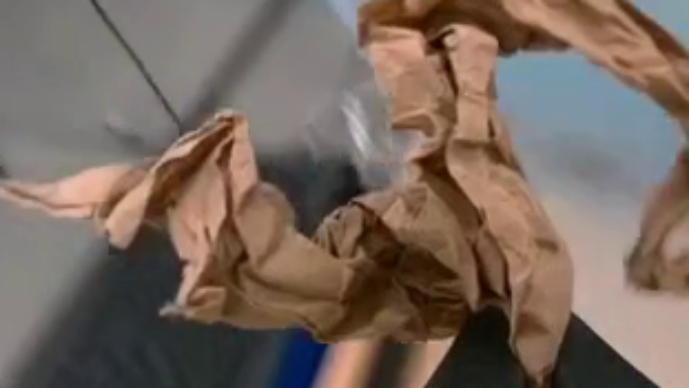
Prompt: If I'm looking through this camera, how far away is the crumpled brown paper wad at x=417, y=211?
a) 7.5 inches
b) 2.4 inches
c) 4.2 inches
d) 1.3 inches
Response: c

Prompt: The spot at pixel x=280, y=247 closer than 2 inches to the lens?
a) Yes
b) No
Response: b

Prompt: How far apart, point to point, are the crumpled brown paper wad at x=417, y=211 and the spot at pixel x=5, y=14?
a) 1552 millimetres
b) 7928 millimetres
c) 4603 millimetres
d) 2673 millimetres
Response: d

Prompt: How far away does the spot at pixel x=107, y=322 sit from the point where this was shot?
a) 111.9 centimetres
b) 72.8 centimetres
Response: b

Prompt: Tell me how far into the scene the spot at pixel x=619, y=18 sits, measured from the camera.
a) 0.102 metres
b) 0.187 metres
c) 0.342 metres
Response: a

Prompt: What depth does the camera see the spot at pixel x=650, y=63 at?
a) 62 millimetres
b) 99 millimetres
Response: b

